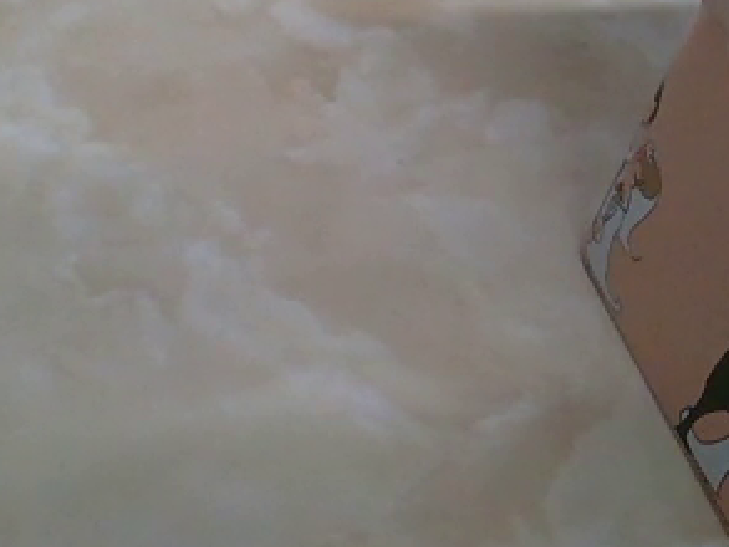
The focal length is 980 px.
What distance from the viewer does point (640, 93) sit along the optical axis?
260 mm

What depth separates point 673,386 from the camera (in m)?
0.192

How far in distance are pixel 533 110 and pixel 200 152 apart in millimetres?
86

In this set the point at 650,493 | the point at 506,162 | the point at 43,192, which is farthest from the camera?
the point at 506,162

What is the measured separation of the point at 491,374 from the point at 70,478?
0.082 metres

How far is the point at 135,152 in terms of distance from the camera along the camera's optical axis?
8.60 inches

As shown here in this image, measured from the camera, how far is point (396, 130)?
23.7 centimetres

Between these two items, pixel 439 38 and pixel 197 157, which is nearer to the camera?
pixel 197 157

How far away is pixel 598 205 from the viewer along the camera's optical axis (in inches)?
9.07

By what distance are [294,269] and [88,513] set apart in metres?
0.065

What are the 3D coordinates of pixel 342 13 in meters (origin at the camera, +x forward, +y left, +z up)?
(0.262, 0.006, 0.071)

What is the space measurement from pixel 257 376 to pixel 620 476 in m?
0.069

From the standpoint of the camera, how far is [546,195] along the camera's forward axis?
0.756 feet

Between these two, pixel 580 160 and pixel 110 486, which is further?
pixel 580 160

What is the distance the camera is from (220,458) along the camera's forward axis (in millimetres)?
176

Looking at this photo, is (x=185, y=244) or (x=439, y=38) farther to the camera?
(x=439, y=38)

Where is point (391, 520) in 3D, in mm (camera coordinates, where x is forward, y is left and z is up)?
(174, -4, -42)

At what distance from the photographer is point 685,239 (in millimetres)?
182

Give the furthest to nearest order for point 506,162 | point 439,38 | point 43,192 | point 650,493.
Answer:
point 439,38 > point 506,162 > point 43,192 > point 650,493

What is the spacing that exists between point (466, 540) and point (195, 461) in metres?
0.049

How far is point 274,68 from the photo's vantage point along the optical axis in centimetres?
24.4

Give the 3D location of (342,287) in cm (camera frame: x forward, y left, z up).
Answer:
(20.4, 0.5, -0.3)

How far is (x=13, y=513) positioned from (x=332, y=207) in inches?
3.64
